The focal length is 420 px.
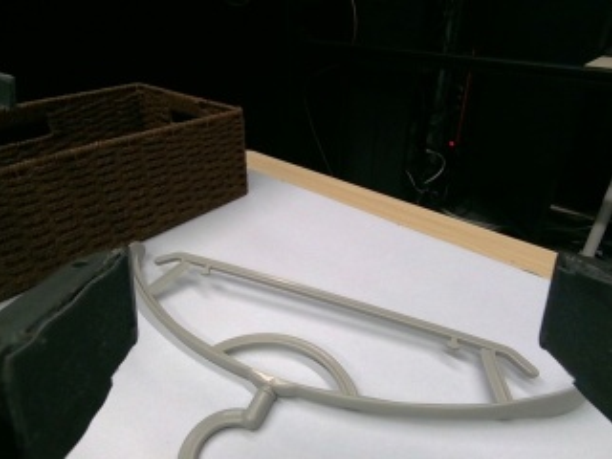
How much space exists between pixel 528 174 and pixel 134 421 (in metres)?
1.58

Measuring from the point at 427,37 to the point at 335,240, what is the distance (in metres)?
1.27

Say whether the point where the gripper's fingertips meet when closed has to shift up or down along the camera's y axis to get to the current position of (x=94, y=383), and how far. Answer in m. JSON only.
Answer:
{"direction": "down", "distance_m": 0.022}

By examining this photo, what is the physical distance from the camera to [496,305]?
388mm

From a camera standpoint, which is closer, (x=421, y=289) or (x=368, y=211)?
(x=421, y=289)

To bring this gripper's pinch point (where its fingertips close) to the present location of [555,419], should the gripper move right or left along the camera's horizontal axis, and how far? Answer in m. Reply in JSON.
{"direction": "right", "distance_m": 0.165}

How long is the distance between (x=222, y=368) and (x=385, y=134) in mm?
1510

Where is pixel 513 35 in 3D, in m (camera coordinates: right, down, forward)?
(0.705, -0.660, 1.420)

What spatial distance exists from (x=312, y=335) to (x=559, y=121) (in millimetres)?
1393

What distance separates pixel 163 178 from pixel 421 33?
125.9 centimetres

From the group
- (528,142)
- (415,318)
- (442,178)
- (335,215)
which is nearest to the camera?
(415,318)

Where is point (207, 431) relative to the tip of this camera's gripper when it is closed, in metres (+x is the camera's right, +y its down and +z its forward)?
(-0.072, 0.129, 0.164)

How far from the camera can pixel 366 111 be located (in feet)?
5.59

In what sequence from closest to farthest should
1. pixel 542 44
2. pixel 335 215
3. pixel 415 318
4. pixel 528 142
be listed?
pixel 415 318, pixel 335 215, pixel 542 44, pixel 528 142

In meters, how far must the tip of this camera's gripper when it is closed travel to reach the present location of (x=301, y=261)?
0.34

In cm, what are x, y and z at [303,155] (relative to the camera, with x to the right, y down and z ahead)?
(-1.1, -27.9, 157.9)

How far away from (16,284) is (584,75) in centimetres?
116.0

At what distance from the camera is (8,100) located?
1.009 ft

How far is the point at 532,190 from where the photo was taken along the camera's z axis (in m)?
1.52

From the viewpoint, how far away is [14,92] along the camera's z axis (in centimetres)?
30.7

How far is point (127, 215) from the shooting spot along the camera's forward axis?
1.491 feet

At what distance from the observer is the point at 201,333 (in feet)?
1.18

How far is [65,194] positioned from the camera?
399mm

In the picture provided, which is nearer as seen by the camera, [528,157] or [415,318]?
[415,318]

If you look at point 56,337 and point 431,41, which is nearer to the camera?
point 56,337

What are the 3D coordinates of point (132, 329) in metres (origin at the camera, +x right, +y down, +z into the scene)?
(-0.037, 0.022, 0.089)

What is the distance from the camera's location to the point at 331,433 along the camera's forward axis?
0.28m
